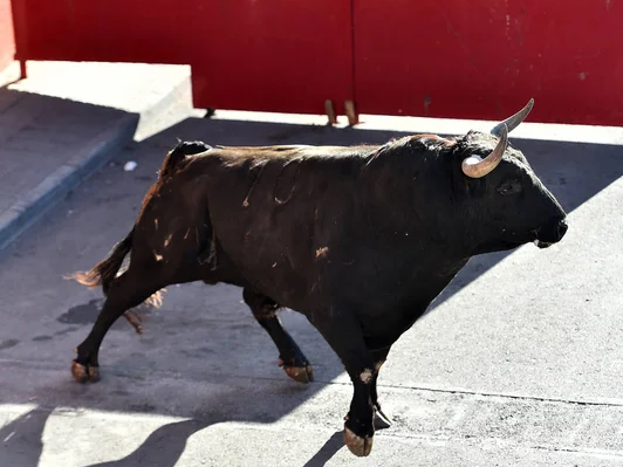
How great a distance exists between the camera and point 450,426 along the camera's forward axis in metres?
6.01

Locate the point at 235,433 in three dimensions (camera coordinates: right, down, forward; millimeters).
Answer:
(-388, 1028, 5989)

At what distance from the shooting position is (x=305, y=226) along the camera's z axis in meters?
5.63

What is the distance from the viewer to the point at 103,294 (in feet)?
24.7

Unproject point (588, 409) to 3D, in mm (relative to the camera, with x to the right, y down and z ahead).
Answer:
(1458, 925, 6124)

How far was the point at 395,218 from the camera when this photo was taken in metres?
5.32

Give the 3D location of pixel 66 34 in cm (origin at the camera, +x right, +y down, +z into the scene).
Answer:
(-233, -189, 1110)

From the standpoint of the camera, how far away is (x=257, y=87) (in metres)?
10.7

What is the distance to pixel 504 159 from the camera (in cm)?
504

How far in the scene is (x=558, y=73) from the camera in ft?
32.8

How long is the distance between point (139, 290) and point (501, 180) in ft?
7.70

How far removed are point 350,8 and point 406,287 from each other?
5.37 m

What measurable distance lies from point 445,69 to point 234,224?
15.5ft

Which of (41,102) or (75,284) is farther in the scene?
(41,102)

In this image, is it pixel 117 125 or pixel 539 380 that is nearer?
pixel 539 380

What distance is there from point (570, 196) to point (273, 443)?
402cm

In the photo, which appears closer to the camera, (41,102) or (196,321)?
(196,321)

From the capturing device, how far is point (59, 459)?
582 cm

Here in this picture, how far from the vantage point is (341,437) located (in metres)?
5.95

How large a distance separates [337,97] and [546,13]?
1.98 metres

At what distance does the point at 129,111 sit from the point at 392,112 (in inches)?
93.9

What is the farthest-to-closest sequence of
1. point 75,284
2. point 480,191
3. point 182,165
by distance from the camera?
point 75,284 > point 182,165 > point 480,191

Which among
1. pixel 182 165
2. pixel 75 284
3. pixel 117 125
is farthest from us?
pixel 117 125
